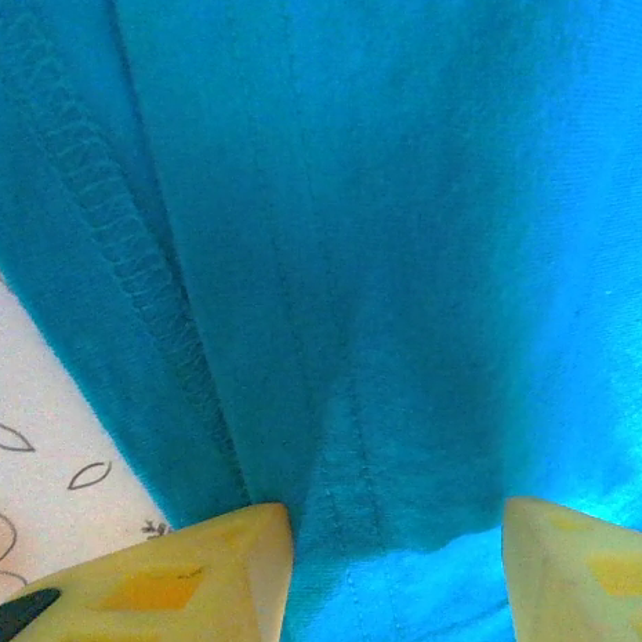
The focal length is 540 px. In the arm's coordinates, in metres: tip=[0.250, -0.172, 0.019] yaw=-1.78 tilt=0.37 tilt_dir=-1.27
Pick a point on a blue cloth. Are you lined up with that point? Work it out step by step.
Blue cloth: pixel (387, 267)
Going straight down, the gripper lands at: (390, 520)
Gap right in the image ~ 0.001 m
Gap up in the image ~ 0.045 m
Image right, in the arm's axes = (cos(yaw), sin(yaw)) = (cos(-1.78), sin(-1.78)) = (-0.208, -0.978)
Image up, in the arm's axes = (-sin(yaw), cos(yaw)) = (0.978, -0.208)
Move = gap right * image right + gap up * image up = 0.001 * (-0.208, -0.978) + 0.045 * (0.978, -0.208) = (0.044, -0.010) m
Goal = tip + move = (0.250, -0.172) + (0.044, -0.010) = (0.294, -0.182) m
Length of the move = sqrt(0.044**2 + (-0.010)**2) = 0.045 m
Lined up (within 0.02 m)? 0.045 >= 0.02, so no
